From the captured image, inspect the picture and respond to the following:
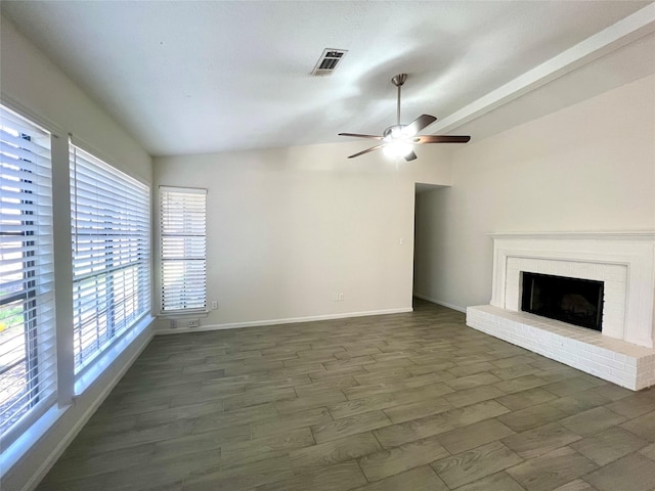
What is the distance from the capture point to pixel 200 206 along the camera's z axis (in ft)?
13.1

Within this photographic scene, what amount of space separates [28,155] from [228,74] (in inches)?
52.6

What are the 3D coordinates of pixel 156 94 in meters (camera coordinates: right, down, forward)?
(-1.37, -1.21, 2.20)

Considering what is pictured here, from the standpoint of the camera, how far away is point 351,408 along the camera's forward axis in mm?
2238

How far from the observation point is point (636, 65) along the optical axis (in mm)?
2639

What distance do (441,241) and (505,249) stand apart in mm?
1524

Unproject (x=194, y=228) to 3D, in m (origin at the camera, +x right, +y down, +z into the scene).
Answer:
(-1.93, -0.25, 4.00)

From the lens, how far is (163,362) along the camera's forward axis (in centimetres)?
305

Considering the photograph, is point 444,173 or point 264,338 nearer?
point 264,338

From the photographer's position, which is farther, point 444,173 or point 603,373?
point 444,173

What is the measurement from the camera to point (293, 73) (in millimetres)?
2178

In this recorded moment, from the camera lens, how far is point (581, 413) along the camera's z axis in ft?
7.16

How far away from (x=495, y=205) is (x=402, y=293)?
214 centimetres

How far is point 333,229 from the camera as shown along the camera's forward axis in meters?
4.62

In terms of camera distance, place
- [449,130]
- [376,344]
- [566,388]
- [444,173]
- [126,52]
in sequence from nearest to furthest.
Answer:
[126,52] → [566,388] → [376,344] → [449,130] → [444,173]

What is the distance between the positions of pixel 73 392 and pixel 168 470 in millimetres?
930

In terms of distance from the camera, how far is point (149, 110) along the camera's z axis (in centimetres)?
245

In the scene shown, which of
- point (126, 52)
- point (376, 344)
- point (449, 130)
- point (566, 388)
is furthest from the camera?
point (449, 130)

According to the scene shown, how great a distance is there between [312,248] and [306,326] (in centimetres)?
125

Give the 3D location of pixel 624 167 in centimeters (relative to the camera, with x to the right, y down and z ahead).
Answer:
(323, -85, 299)

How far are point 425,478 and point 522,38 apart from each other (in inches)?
128

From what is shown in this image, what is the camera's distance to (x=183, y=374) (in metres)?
2.79

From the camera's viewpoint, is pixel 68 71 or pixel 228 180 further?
pixel 228 180
